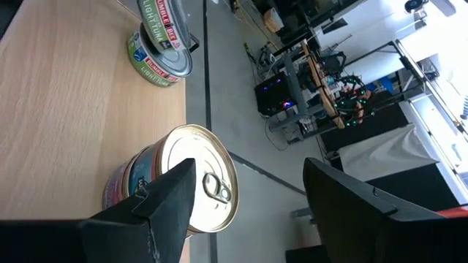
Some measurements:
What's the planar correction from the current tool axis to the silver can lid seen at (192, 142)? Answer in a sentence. It's 43mm to the left and 23mm down.
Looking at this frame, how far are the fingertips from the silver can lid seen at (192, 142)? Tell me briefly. 95mm, roughly.
